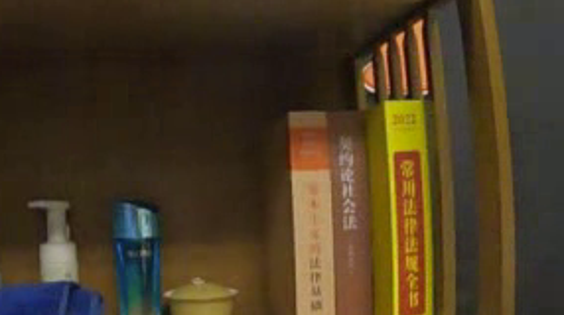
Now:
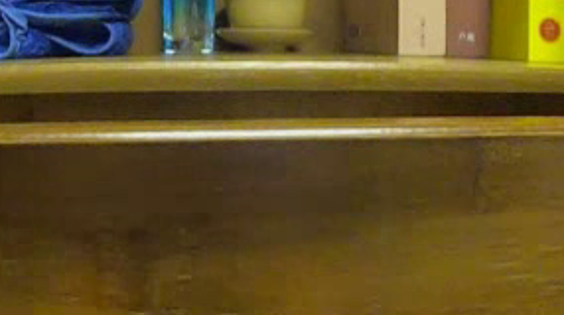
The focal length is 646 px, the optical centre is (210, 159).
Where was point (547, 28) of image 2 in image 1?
out of view
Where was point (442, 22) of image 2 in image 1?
out of view
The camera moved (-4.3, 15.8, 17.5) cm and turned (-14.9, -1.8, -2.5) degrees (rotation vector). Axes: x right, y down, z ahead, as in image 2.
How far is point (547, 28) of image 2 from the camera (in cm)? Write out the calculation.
Same point in image 1: out of view, so can't triangulate
Depth ≈ 40.8 cm
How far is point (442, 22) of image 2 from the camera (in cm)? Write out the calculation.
Same point in image 1: out of view, so can't triangulate
Depth ≈ 46.7 cm
